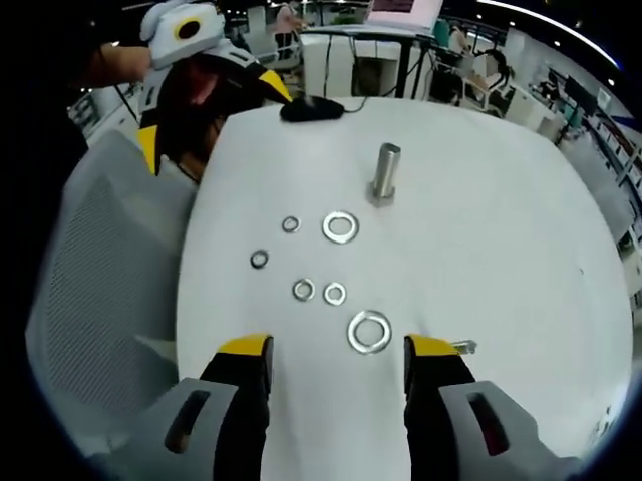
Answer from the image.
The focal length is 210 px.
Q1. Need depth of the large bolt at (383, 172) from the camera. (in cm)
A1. 18.7 cm

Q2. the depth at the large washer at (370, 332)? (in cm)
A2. 15.8 cm

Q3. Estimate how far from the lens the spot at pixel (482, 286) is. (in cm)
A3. 17.1 cm

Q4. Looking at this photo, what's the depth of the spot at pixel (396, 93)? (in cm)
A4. 63.3 cm

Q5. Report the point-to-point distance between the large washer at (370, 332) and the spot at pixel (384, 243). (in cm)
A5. 8.5 cm

